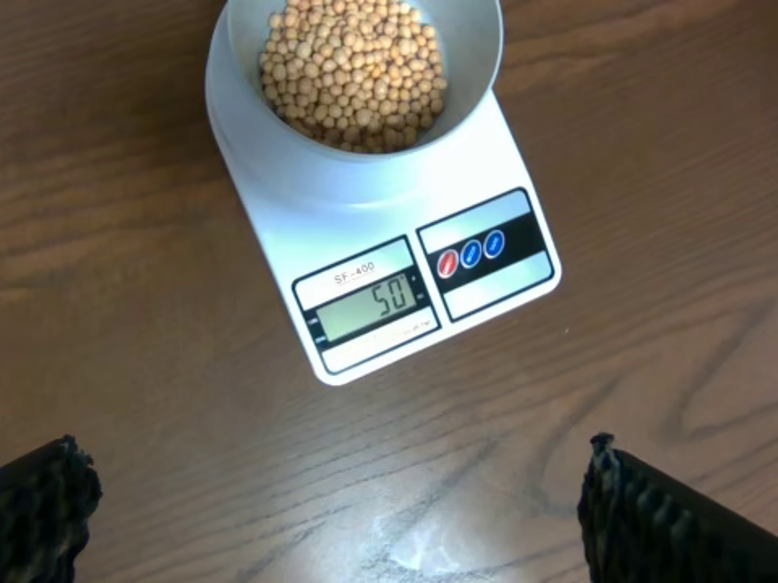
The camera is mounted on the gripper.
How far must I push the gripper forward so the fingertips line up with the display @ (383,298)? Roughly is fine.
About 18 centimetres.
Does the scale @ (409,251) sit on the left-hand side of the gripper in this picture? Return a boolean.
False
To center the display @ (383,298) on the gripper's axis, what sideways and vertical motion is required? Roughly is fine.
2 centimetres right and 6 centimetres down.
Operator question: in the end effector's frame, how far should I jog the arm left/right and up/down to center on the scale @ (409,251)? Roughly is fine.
4 centimetres right and 3 centimetres down.
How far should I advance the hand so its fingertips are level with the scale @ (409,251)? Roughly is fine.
About 20 centimetres.
